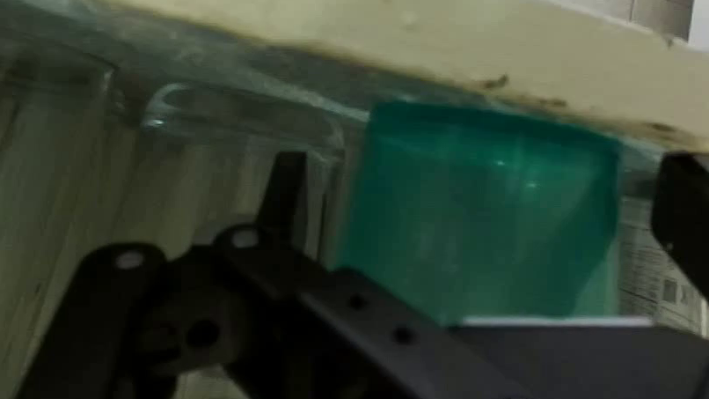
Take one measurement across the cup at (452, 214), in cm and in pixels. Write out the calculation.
Physical size ≈ 6.2 cm
Opposite edges: (348, 207), (618, 227)
Apparent size = √((618 - 348)² + (227 - 207)²) = 271 px
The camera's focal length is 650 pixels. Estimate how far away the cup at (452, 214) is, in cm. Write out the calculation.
Distance from the camera = focal length · physical size / apparent size = 650 · 6.2 / 271 = 14.9 cm
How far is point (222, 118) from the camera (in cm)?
19.8
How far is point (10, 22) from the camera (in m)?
0.146
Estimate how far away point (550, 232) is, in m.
0.137
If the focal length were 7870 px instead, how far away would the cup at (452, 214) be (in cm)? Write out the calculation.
Distance from the camera = focal length · physical size / apparent size = 7870 · 6.2 / 271 = 180.1 cm
